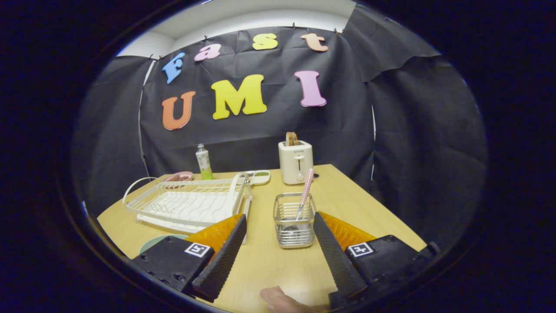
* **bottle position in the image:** <203, 161>
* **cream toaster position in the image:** <295, 161>
